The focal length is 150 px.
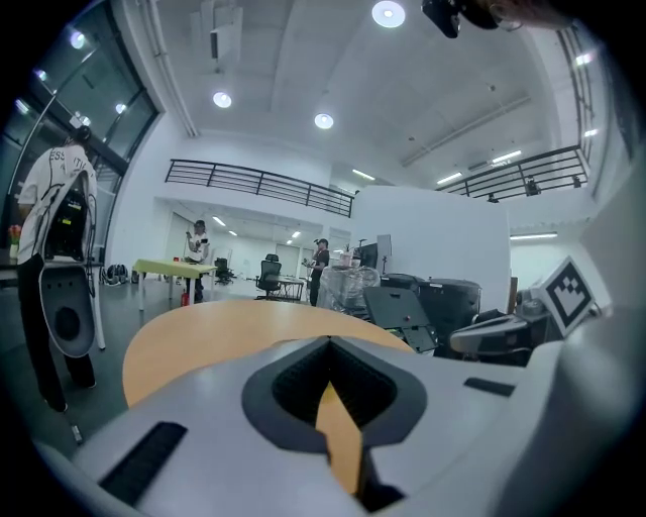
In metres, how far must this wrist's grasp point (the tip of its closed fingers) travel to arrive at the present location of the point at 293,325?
0.605

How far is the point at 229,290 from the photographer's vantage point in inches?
175.22

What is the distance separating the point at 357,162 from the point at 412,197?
3.528 metres

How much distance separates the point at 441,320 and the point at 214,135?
6.894 meters

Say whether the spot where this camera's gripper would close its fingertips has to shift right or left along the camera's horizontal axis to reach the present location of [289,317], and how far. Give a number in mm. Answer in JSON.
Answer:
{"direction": "left", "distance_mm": 194}

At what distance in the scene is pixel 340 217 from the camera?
4.450 m

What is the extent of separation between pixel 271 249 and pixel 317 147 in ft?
15.164

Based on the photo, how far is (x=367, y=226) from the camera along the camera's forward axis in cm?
366.3

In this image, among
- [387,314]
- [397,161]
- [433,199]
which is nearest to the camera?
[387,314]

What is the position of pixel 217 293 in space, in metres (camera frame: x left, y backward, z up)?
(3.114, -3.819, -0.951)

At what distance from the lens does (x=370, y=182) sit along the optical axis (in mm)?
5620

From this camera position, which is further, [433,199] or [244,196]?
[244,196]

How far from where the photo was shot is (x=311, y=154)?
4.441 m

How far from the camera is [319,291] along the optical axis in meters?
1.833

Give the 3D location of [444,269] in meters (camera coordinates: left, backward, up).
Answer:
(-1.654, -1.814, -0.122)

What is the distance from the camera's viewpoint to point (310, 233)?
207.82 inches

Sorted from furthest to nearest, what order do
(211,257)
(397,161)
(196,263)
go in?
(211,257) → (397,161) → (196,263)

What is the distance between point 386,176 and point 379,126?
2.075 metres

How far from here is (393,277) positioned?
1.830 m

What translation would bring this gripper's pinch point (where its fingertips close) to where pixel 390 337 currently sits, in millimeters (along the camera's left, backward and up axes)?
(-291, -526, -307)

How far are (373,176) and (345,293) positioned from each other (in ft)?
17.590

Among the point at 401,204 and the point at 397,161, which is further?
the point at 397,161

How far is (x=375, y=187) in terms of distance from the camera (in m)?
3.580

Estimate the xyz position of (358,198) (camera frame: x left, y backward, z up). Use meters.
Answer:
(-0.983, -4.301, 1.844)

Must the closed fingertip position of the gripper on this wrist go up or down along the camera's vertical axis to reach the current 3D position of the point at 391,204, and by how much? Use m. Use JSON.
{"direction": "up", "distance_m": 1.254}

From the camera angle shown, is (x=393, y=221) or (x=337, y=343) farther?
(x=393, y=221)

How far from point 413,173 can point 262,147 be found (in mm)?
5725
